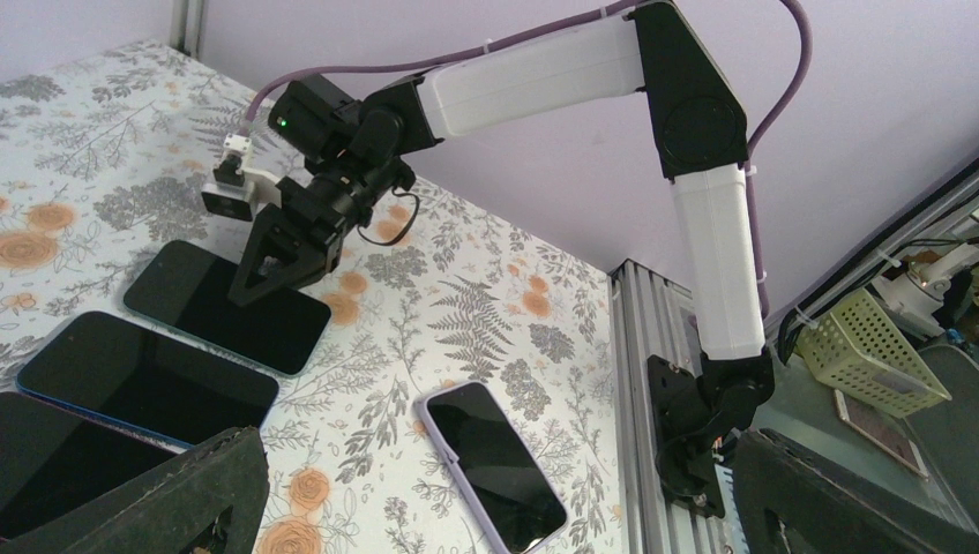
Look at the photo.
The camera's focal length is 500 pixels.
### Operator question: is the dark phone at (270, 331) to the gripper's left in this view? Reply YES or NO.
YES

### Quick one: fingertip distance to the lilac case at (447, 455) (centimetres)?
34.0 centimeters

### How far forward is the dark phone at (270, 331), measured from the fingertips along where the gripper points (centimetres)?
28.6 centimeters

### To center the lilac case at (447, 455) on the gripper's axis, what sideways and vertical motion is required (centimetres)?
4.2 centimeters to the left / 23.7 centimeters down

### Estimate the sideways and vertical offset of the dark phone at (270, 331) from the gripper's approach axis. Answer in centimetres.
19.2 centimeters to the left / 14.9 centimeters down

